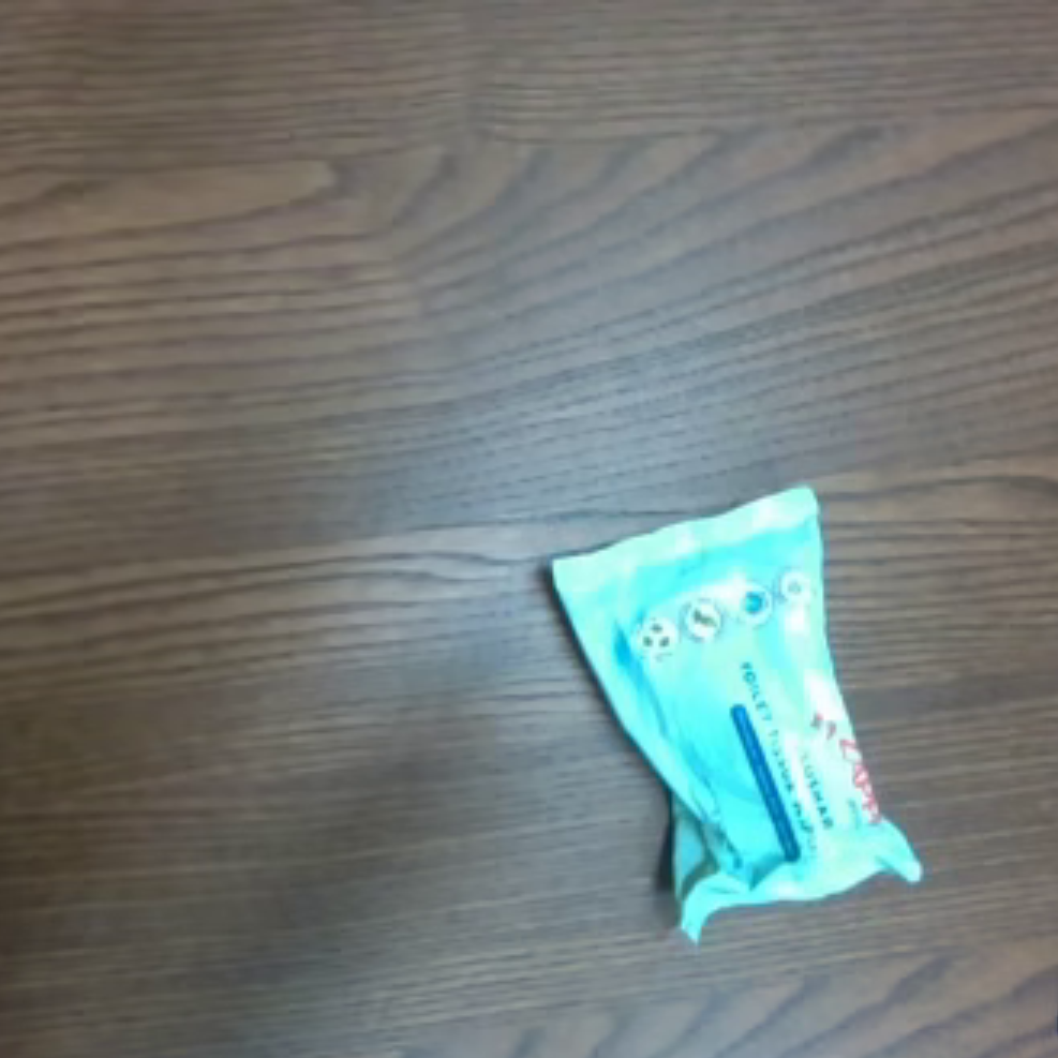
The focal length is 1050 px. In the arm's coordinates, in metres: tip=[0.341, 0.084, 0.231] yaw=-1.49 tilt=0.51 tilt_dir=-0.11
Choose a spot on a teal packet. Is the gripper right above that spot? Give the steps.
Teal packet: pixel (693, 599)
Going straight down, the gripper lands at: (414, 721)
Gap right in the image ~ 0.085 m
Gap up in the image ~ 0.039 m
Image right, in the arm's axes = (cos(yaw), sin(yaw)) = (cos(-1.49), sin(-1.49)) = (0.081, -0.997)
Image up, in the arm's axes = (-sin(yaw), cos(yaw)) = (0.997, 0.081)
Move = gap right * image right + gap up * image up = 0.085 * (0.081, -0.997) + 0.039 * (0.997, 0.081) = (0.046, -0.082) m
Target = tip + move = (0.341, 0.084) + (0.046, -0.082) = (0.387, 0.002) m
Length of the move = sqrt(0.046**2 + (-0.082)**2) = 0.094 m
Lined up (within 0.02 m)? 0.094 >= 0.02, so no
